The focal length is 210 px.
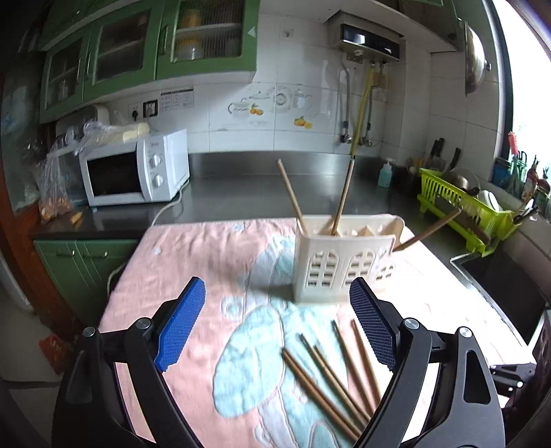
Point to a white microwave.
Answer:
(138, 169)

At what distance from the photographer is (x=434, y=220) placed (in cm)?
71.5

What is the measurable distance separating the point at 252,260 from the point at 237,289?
3.63 inches

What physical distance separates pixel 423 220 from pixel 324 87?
798 millimetres

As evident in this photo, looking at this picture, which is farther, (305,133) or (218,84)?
(305,133)

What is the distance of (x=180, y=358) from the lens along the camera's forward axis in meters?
0.235

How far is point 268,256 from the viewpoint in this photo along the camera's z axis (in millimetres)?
466

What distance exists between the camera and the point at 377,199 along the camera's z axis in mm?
857

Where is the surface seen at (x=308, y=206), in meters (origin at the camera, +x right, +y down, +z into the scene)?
(0.109, -0.057, 0.746)

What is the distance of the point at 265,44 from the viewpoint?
0.768m

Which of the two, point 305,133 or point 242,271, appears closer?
point 242,271

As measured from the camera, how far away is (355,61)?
849 mm

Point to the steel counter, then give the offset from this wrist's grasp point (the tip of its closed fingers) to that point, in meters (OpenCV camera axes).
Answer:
[248, 196], offset (-0.110, -0.132, 0.661)

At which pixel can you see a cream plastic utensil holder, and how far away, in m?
(339, 262), 0.301 m

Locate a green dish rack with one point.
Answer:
(461, 210)

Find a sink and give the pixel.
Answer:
[510,286]

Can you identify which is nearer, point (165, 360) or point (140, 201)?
point (165, 360)

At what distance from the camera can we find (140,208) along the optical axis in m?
0.677

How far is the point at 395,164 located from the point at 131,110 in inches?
56.56

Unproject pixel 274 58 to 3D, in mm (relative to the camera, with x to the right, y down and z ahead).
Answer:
(-14, -802, 814)

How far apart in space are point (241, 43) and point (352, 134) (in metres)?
0.765

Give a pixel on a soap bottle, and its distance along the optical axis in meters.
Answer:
[385, 174], 1.013 meters

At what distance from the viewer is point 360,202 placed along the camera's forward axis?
2.684ft
